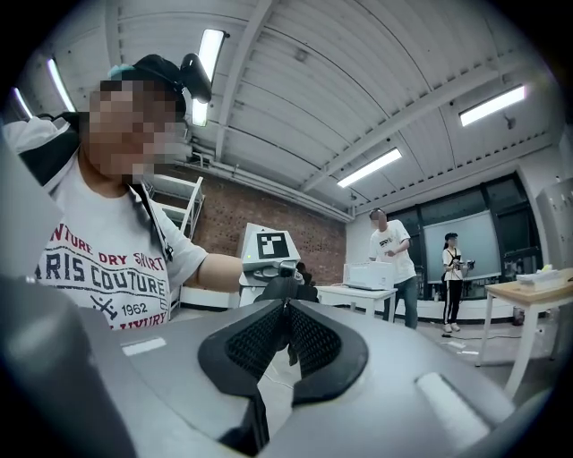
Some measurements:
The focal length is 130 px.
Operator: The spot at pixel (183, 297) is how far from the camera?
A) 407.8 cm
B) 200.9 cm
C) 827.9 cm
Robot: B
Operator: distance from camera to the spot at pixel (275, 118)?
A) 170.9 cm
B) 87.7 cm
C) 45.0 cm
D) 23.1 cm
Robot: A
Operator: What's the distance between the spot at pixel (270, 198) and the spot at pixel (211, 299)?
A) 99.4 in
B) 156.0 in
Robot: A
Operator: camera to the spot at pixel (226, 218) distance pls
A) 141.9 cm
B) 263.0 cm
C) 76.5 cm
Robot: B
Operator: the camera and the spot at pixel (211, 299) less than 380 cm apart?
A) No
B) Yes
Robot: B
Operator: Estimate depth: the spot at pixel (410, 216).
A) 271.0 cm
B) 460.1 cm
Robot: A
